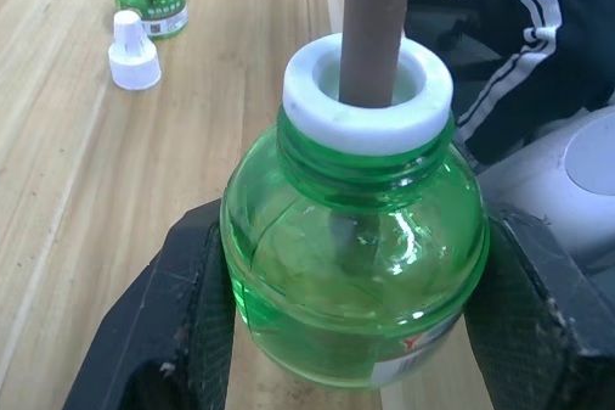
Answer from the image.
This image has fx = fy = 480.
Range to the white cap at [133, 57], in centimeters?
24.3 cm
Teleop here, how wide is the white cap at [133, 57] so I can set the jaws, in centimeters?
2.4 cm
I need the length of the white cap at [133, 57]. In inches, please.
1.5 in
